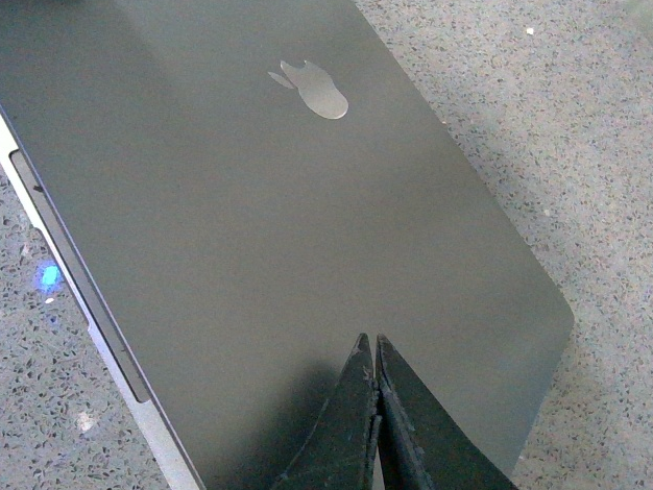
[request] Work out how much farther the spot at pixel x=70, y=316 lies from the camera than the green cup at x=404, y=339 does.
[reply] green cup not found
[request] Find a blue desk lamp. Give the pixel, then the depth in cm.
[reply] not in view
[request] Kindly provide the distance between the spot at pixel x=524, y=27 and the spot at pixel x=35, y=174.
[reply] approx. 33.0 cm
